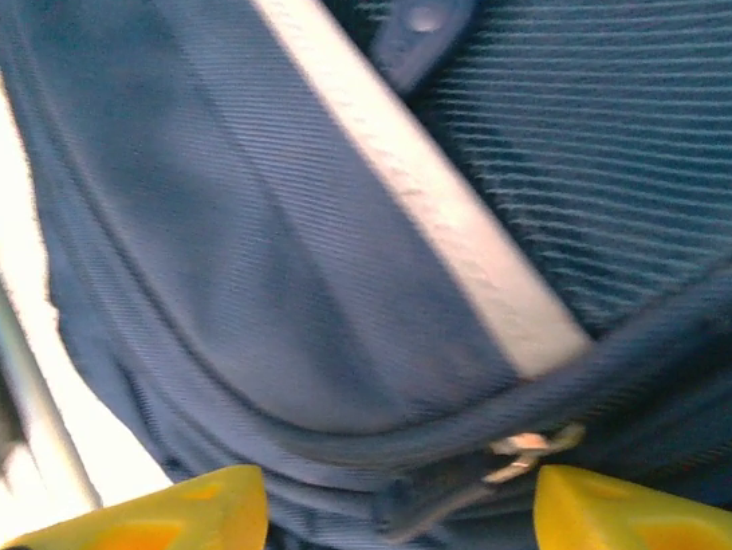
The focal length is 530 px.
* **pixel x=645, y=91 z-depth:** 7.3 cm
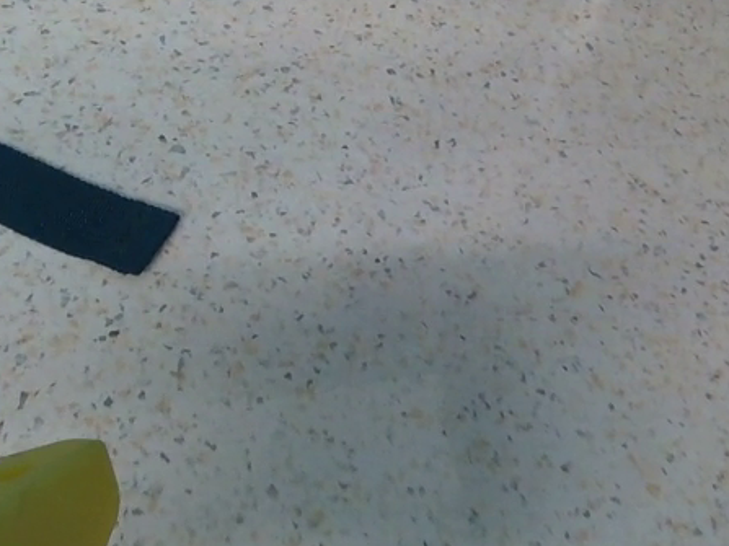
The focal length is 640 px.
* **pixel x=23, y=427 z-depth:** 18.2 cm
